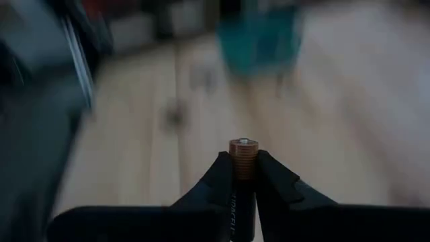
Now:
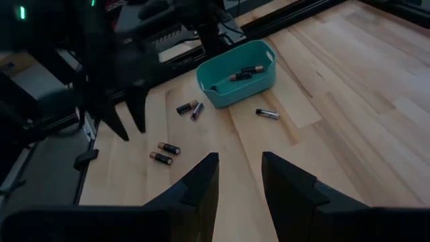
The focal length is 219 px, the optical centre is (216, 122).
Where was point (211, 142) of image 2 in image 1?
[227, 115]
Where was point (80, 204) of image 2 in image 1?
[73, 160]
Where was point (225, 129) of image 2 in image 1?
[242, 104]
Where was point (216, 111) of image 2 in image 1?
[232, 85]
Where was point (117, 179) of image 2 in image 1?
[117, 139]
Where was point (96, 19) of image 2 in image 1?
moved
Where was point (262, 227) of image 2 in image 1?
hidden
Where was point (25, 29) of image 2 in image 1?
moved
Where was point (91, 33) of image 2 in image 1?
moved
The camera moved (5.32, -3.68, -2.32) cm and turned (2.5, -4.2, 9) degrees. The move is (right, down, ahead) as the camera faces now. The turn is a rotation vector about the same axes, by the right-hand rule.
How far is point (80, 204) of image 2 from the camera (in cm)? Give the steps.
Same point in image 1: (73, 160)
Lens distortion: small
Corrected for the turn = (73, 160) rotated by (-2.5, 4.2, -9) degrees = (102, 188)
Disparity in x = 102 - 80 = 22 px
Pixels from centre = 102 - 216 = -114 px
Depth = (focal length · move right - pixels from centre · move ahead) / disparity = (219 · 5.32 - (-114) · (-2.32)) / 22 = (1165.08 - 264.48) / 22 = 900.6 / 22 = 40.9 cm
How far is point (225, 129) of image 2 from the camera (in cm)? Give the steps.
Same point in image 1: (242, 104)
Lens distortion: small
Corrected for the turn = (242, 104) rotated by (-2.5, 4.2, -9) degrees = (256, 108)
Disparity in x = 256 - 225 = 31 px
Pixels from centre = 256 - 216 = 40 px
Depth = (focal length · move right - pixels from centre · move ahead) / disparity = (219 · 5.32 - 40 · (-2.32)) / 31 = (1165.08 - (-92.8)) / 31 = 1257.88 / 31 = 40.6 cm
